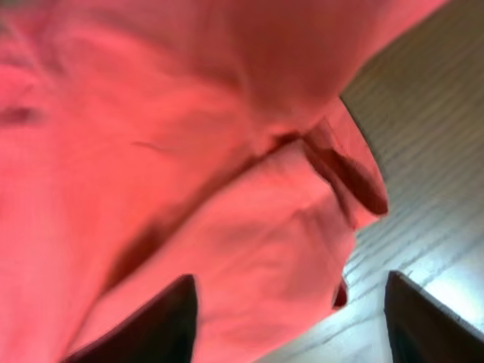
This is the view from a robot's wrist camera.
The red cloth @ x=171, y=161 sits 13.0 centimeters from the gripper's fingertips.
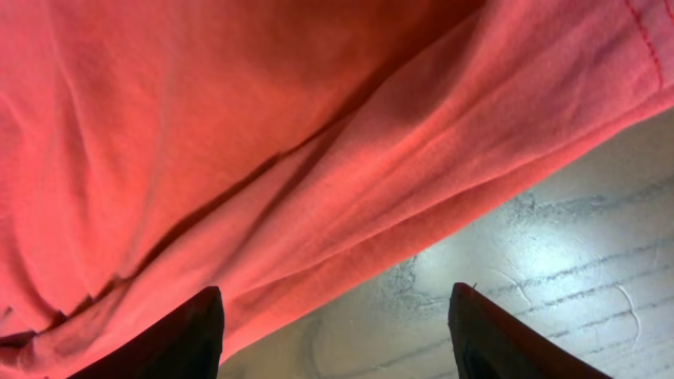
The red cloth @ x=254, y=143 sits 10.3 centimeters from the gripper's fingertips.
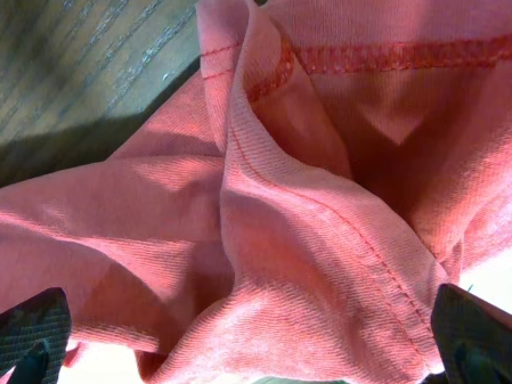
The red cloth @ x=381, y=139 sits 6.9 centimeters from the gripper's fingertips.
